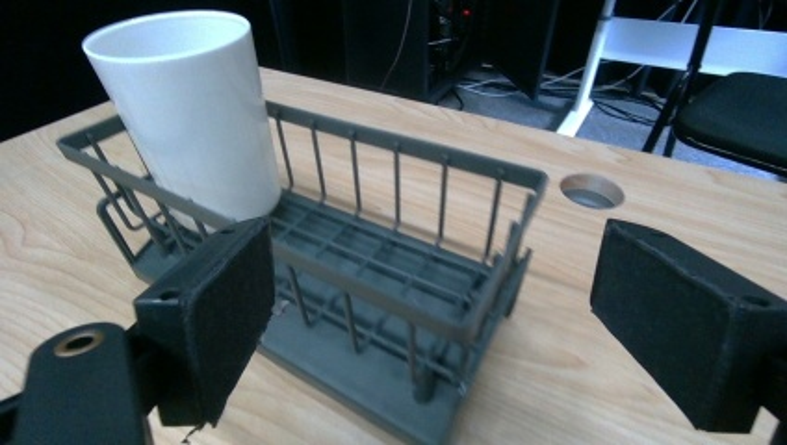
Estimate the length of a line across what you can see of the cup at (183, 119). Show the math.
True size ≈ 6.3 cm
Endpoints: (129, 130), (264, 104)
Size in the image = √((264 - 129)² + (130 - 104)²) = 137 px
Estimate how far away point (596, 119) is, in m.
1.623
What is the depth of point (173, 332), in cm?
6.1
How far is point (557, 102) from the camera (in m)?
1.764
